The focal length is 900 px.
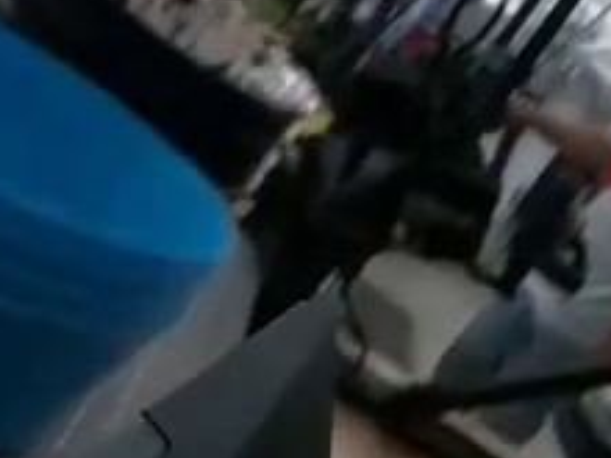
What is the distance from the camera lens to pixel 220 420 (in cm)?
7.5

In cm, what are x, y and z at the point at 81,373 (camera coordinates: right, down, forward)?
(-4.6, 3.0, 20.0)

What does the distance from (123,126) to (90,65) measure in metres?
0.032

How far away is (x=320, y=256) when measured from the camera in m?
0.768

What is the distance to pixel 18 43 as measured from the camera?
26.2 centimetres

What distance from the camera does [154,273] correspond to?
0.611 ft

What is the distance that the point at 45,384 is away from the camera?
0.195 m

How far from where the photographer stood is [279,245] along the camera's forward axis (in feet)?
2.566

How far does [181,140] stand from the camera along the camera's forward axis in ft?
0.945

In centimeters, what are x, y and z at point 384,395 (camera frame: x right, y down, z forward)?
(7.2, 14.7, 80.1)

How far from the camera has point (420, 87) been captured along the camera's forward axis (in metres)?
0.612

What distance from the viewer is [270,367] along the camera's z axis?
87 mm

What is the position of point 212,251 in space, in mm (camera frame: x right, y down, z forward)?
(-20, 5, 211)
